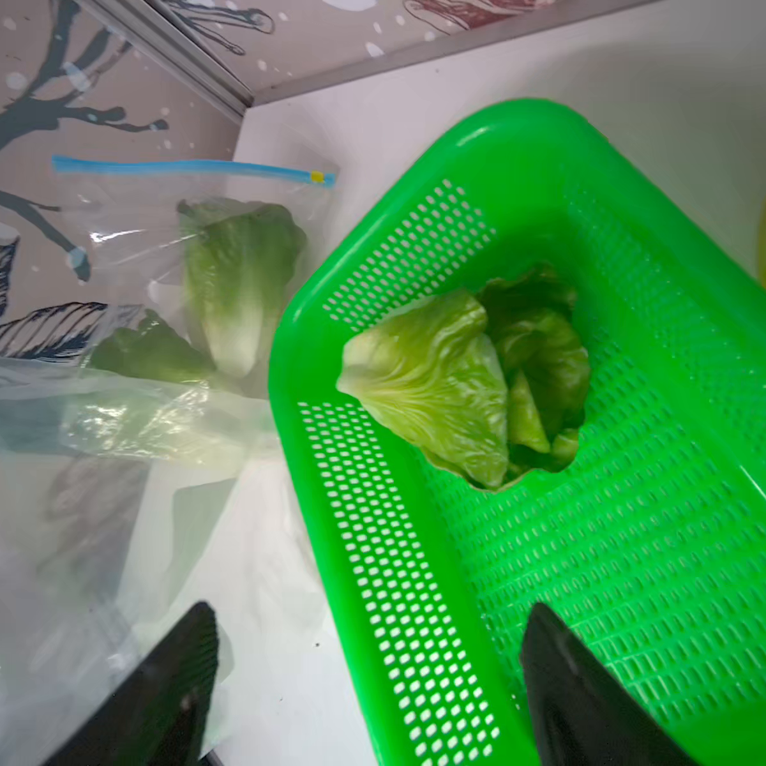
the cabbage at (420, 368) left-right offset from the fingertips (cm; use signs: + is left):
-3
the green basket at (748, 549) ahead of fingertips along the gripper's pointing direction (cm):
11
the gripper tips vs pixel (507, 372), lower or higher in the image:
lower
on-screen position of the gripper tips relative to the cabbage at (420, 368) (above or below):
below
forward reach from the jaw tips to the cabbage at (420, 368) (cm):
16
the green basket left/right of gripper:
right
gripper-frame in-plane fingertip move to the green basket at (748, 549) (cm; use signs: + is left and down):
[-20, 9]
